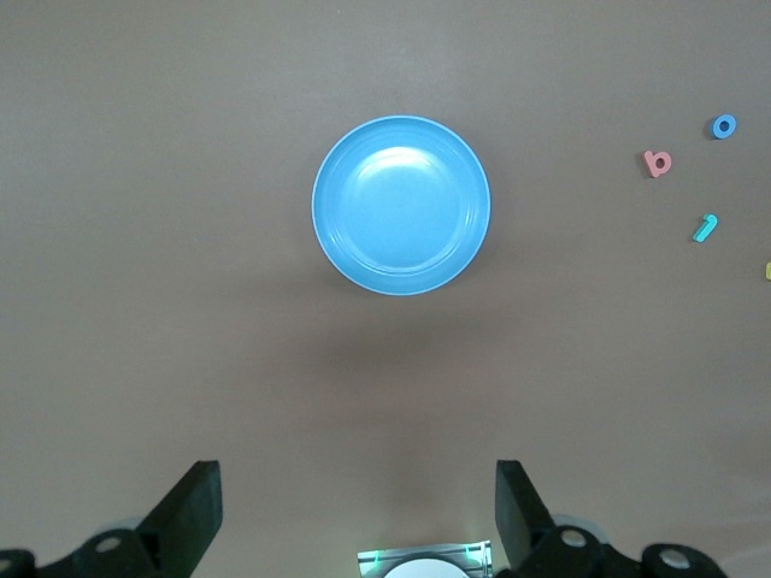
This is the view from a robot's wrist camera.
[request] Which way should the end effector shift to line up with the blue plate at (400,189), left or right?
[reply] Right.
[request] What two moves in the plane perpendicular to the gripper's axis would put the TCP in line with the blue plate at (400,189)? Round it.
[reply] Right by 2 cm, then up by 15 cm.
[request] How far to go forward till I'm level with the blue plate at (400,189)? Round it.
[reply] 38 cm.
